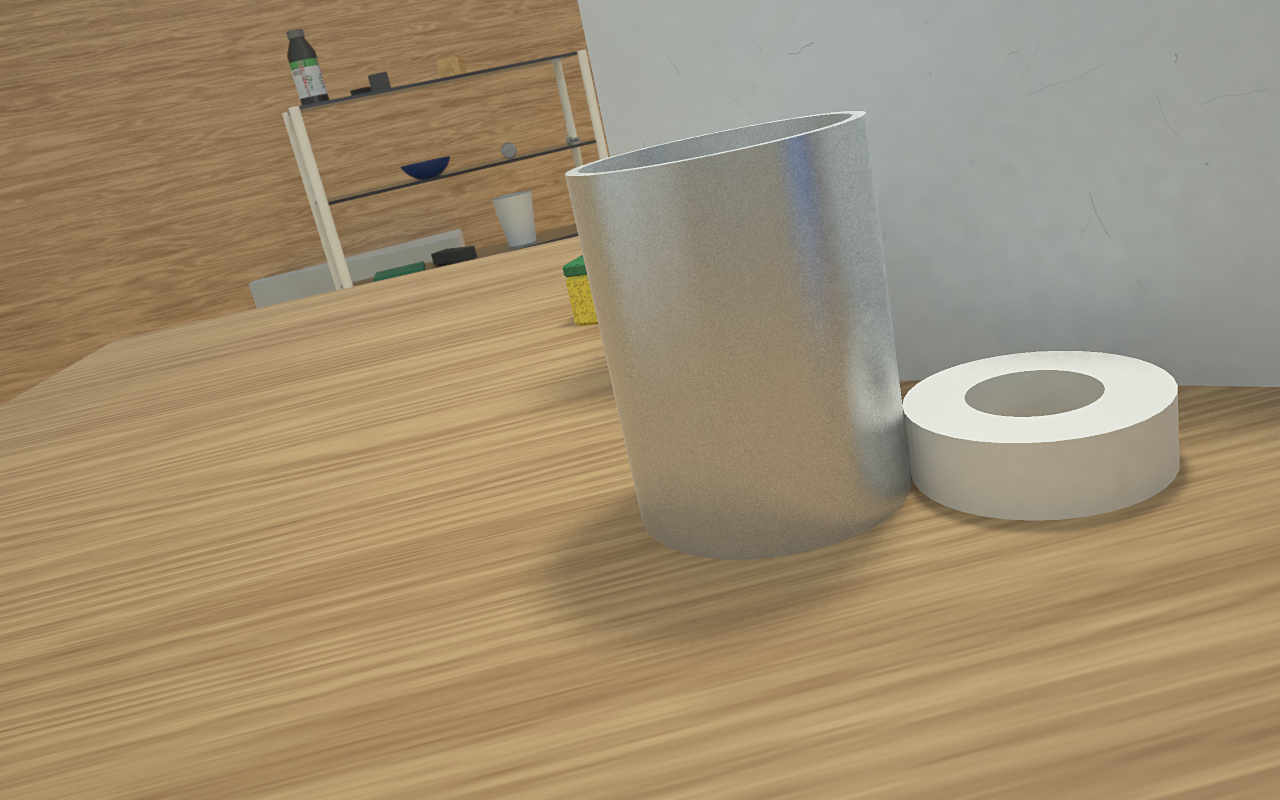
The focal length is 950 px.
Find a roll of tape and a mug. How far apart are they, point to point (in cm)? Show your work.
Roll of tape: pixel (1048, 450), depth ≈ 20.7 cm
Mug: pixel (749, 334), depth ≈ 20.5 cm
Offset across the image ≈ 7.0 cm
Depth offset = 20.7 - 20.5 = 0.2 cm
Straight-line distance = √(offset across the image² + depth offset²) = √(7.0² + 0.2²) = 7.0 cm
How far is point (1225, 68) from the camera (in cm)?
23.5
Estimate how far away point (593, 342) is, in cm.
45.0
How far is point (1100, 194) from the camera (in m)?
0.261
